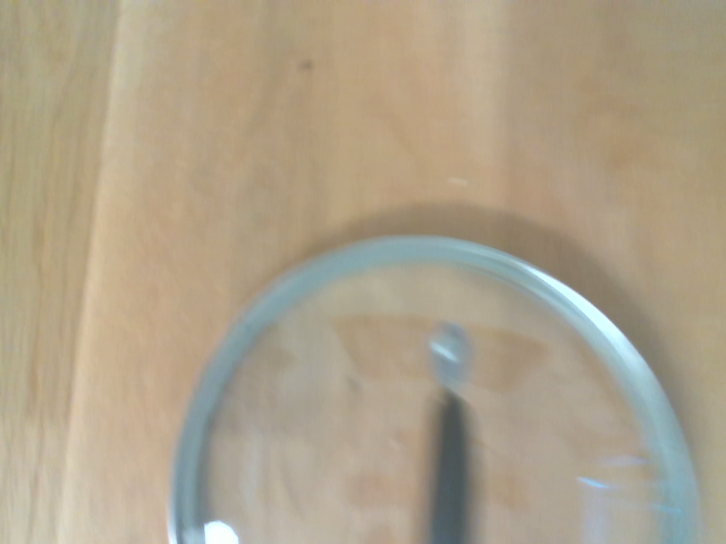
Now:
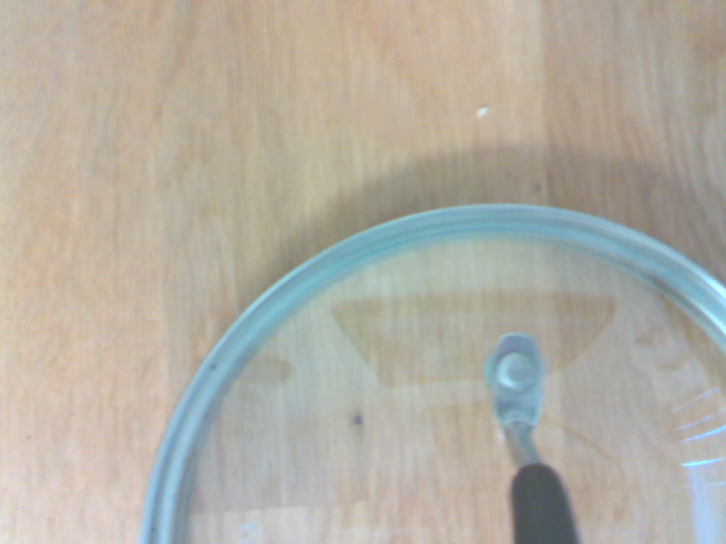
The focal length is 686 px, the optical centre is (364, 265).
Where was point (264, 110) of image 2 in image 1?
[313, 161]
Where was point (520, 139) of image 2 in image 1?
[485, 204]
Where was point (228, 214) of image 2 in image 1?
[278, 227]
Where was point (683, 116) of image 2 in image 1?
[599, 204]
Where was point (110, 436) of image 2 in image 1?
[171, 370]
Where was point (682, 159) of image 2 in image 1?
[595, 233]
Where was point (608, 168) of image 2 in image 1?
[543, 232]
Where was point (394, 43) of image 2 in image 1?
[407, 129]
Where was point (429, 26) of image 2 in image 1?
[433, 121]
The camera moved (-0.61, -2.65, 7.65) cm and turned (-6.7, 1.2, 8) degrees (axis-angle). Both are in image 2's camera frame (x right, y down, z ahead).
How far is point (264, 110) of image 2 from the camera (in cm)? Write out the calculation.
In image 1: (313, 161)
Lens distortion: small
With the camera's turn undone = (313, 161) rotated by (6.7, -1.2, -8) degrees = (277, 86)
Parallax in y = 86 - 110 = -24 px
Pixels from centre = 86 - 265 = -179 px
Depth = (focal length * move down - pixels from centre * move ahead) / parallax = (686 * (-2.65) - (-179) * 7.65) / (-24) = (-1817.9 - (-1369.35)) / (-24) = -448.55 / (-24) = 18.7 cm
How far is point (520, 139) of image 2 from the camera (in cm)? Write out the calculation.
In image 1: (485, 204)
Lens distortion: small
With the camera's turn undone = (485, 204) rotated by (6.7, -1.2, -8) degrees = (457, 107)
Parallax in x = 457 - 520 = -63 px
Pixels from centre = 457 - 364 = 93 px
Depth = (focal length * move right - pixels from centre * move ahead) / parallax = (686 * (-0.61) - 93 * 7.65) / (-63) = (-418.46 - 711.45) / (-63) = -1129.91 / (-63) = 17.9 cm
